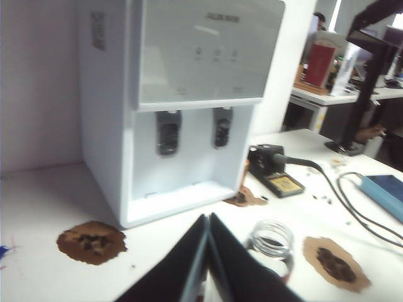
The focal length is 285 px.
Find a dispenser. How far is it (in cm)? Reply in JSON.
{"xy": [189, 57], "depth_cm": 36.3}
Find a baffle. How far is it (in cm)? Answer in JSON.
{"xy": [168, 132], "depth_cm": 41.3}
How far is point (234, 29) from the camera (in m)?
0.383
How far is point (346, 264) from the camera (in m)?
0.453
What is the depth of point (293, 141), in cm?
88.9
